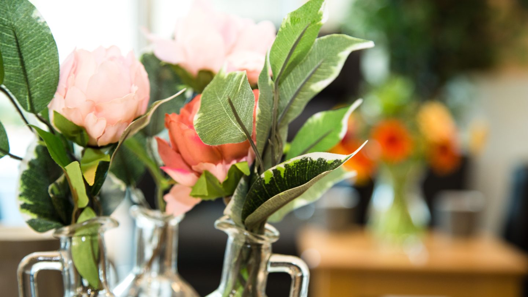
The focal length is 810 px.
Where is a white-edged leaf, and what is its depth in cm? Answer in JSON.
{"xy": [286, 184], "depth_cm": 44.9}
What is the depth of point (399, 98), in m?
1.674
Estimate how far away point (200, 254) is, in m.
2.031
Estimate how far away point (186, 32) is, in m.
0.517
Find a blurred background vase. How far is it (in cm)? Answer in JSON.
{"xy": [398, 205], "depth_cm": 177.8}
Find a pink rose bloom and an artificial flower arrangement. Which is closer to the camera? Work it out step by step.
Pink rose bloom: at (195, 156), depth ≈ 46.8 cm
Artificial flower arrangement: at (401, 154), depth ≈ 162.2 cm
Depths: 46.8 < 162.2
Answer: pink rose bloom
